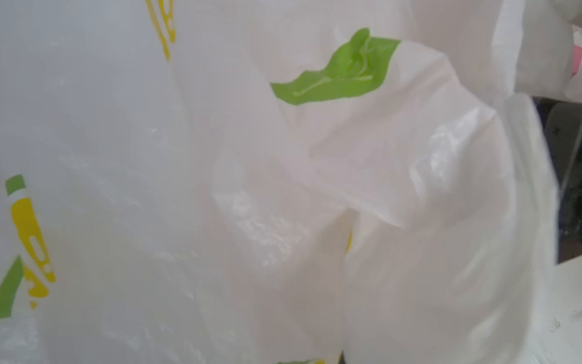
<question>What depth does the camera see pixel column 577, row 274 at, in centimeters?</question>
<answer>18.5cm.</answer>
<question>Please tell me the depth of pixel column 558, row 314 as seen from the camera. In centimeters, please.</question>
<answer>18.0cm.</answer>
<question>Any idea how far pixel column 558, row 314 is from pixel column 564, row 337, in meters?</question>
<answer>0.015m.</answer>
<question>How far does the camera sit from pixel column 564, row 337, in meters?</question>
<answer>0.175m.</answer>
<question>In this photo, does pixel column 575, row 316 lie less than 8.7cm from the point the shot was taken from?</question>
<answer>No.</answer>
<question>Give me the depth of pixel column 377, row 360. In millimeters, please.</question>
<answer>80mm.</answer>
